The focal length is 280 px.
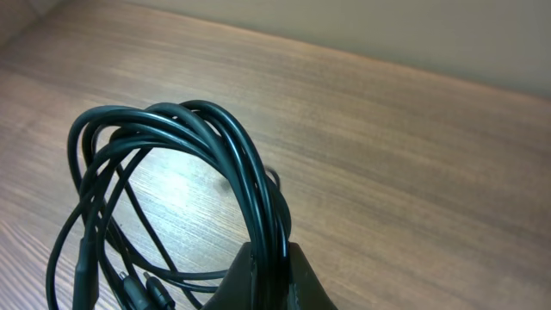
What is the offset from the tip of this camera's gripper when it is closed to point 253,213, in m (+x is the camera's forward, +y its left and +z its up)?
(0.002, 0.006, 0.015)

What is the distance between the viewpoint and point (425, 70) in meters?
0.474

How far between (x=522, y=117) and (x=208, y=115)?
501 mm

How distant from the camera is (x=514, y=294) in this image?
1.000 feet

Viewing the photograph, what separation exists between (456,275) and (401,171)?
13.9 centimetres

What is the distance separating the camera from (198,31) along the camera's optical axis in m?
0.592

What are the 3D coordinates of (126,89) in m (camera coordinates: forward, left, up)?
(0.527, 0.277, 0.122)

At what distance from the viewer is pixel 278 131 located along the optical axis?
444mm

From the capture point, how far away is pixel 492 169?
377 millimetres

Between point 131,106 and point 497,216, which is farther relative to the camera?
point 131,106

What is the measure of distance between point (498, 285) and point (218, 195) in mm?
356

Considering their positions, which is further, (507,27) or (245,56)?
(245,56)

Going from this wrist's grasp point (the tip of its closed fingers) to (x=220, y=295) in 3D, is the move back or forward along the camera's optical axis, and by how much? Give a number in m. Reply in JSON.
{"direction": "back", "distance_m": 0.035}

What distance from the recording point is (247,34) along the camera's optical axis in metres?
0.570

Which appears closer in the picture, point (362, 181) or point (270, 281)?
point (270, 281)

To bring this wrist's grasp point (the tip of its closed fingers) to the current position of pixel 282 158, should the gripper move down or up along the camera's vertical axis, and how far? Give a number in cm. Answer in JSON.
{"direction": "up", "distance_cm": 2.9}

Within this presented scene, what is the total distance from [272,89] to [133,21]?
403 millimetres

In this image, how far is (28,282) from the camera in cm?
36.6

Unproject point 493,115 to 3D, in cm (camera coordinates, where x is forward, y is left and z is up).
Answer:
(41.7, -33.4, 5.8)

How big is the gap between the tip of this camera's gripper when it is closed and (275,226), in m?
0.010

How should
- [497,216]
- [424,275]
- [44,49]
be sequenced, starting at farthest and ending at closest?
[44,49] → [497,216] → [424,275]

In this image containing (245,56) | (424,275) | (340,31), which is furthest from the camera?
(245,56)

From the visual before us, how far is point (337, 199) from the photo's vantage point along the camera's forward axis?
37.9 cm

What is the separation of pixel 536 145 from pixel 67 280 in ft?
2.179

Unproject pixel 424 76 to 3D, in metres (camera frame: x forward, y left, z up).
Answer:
(0.468, -0.257, 0.132)

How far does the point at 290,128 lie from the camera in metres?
0.445

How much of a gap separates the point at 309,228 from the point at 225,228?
113mm
